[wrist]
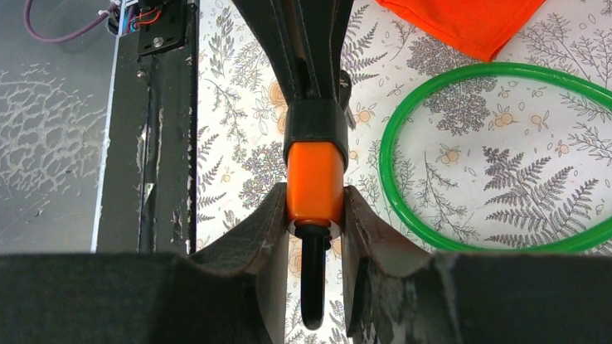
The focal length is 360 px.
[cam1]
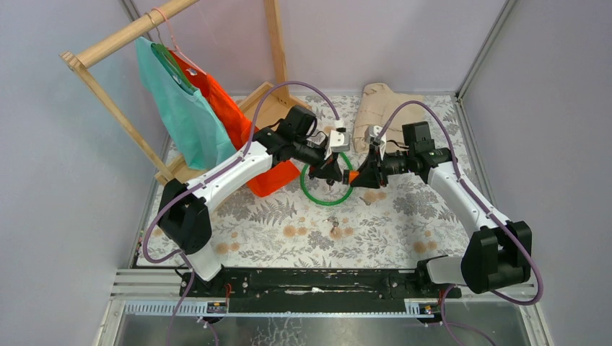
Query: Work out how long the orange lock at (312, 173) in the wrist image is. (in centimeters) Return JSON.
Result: {"value_cm": 2.7}
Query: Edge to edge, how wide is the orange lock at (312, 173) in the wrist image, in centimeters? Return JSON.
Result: {"value_cm": 1.8}
